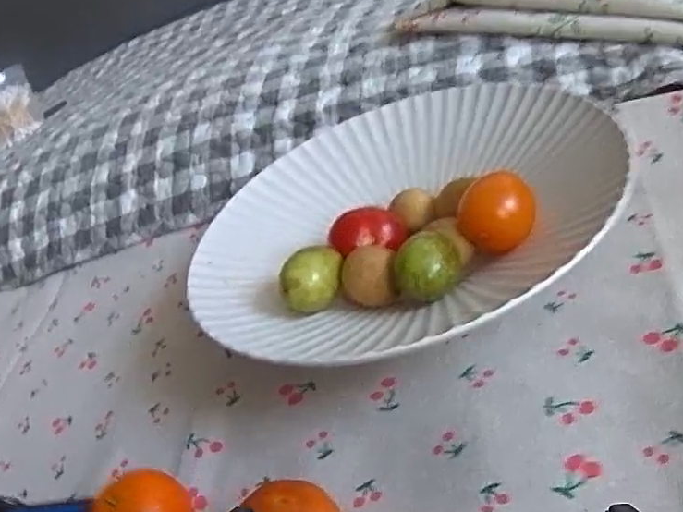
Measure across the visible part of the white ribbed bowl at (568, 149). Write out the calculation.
Real span: about 20.8 cm
Endpoints: (189, 305), (626, 146)
Span in the image = sqrt((626 - 189)^2 + (305 - 146)^2) = 465 px
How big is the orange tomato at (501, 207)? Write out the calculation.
Real span: about 3.5 cm
Endpoints: (471, 242), (524, 182)
Span in the image = sqrt((524 - 471)^2 + (242 - 182)^2) = 80 px
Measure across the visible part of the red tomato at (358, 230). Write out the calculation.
Real span: about 3.5 cm
Endpoints: (329, 234), (403, 225)
Span in the image = sqrt((403 - 329)^2 + (234 - 225)^2) = 75 px
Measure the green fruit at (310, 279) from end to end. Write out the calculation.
Real span: about 2.9 cm
Endpoints: (310, 247), (310, 312)
Span in the image = 312 - 247 = 65 px
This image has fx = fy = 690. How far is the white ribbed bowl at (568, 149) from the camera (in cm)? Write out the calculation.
Distance = focal length * real span / span in the image = 690 * 20.8 / 465 = 30.9 cm
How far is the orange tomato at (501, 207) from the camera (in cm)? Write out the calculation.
Distance = focal length * real span / span in the image = 690 * 3.5 / 80 = 30.2 cm
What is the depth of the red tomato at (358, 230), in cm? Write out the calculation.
Distance = focal length * real span / span in the image = 690 * 3.5 / 75 = 32.2 cm
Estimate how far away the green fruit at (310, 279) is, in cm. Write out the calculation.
Distance = focal length * real span / span in the image = 690 * 2.9 / 65 = 30.8 cm
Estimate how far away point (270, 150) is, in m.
0.426
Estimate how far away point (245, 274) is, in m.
0.329
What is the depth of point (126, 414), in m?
0.323
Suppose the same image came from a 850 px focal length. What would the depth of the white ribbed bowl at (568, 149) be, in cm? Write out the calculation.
Distance = focal length * real span / span in the image = 850 * 20.8 / 465 = 38.0 cm
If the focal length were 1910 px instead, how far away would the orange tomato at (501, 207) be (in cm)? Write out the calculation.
Distance = focal length * real span / span in the image = 1910 * 3.5 / 80 = 83.6 cm
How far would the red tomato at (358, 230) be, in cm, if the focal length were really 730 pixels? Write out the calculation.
Distance = focal length * real span / span in the image = 730 * 3.5 / 75 = 34.1 cm
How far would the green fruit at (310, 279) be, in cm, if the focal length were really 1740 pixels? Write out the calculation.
Distance = focal length * real span / span in the image = 1740 * 2.9 / 65 = 77.6 cm
